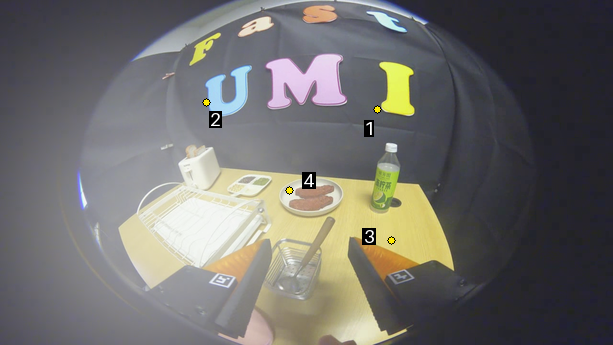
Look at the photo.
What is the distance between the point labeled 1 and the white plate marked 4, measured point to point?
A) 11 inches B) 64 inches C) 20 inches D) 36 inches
C
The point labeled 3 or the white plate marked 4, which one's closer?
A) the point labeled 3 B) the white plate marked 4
A
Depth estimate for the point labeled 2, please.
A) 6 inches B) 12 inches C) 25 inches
C
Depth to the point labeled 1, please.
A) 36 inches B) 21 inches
B
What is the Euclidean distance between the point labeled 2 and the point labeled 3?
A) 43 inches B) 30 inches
A
